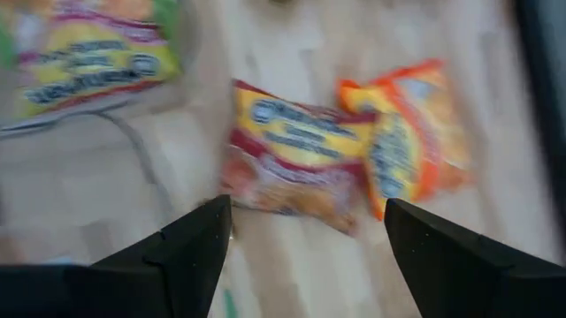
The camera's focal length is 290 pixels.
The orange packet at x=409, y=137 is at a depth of 0.274 metres.
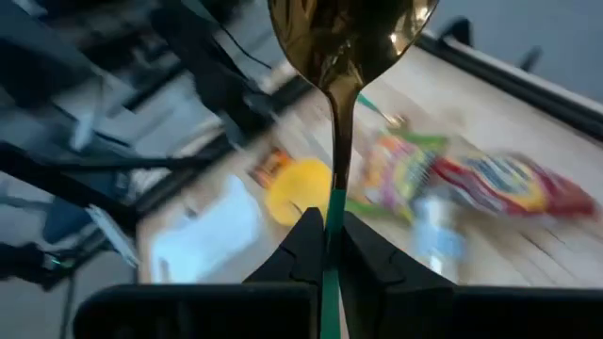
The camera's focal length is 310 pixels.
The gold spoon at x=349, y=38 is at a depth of 0.076 metres.
